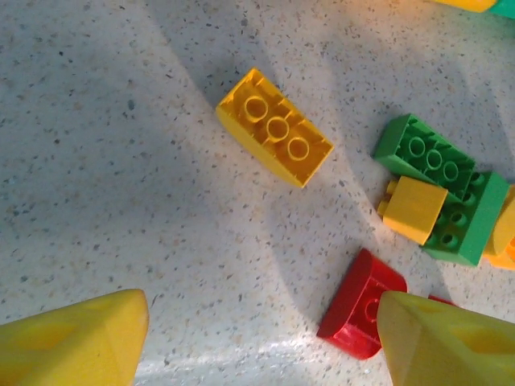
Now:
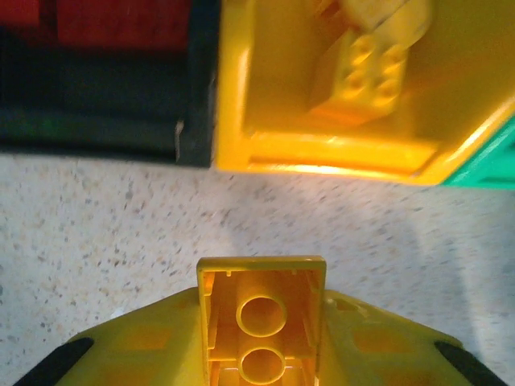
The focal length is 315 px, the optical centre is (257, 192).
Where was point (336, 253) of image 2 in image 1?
[410, 87]
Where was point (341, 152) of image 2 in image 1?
out of view
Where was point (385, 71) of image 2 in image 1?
out of view
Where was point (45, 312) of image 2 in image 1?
[175, 129]
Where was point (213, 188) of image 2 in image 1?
[313, 22]
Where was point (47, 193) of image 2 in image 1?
[172, 13]
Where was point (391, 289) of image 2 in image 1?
[452, 121]
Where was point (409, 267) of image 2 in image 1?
[462, 102]
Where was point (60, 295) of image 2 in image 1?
[188, 112]
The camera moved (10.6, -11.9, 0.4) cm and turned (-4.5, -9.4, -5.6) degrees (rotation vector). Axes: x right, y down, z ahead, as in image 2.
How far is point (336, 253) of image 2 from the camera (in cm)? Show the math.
In image 1: (410, 87)
Lens distortion: small
Without the rotation = (410, 87) rotated by (4.5, 9.4, 5.6) degrees = (499, 66)
Disparity in y = 66 - 253 = -187 px
Pixels from centre = 66 - 192 = -126 px
Depth = (focal length × move down - pixels from centre × move ahead) / disparity = (315 × (-11.9) - (-126) × 0.4) / (-187) = (-3748.5 - (-50.4)) / (-187) = -3698.1 / (-187) = 19.8 cm
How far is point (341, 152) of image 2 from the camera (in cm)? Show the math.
In image 1: out of view, so can't triangulate
Depth by eye ≈ 14.8 cm
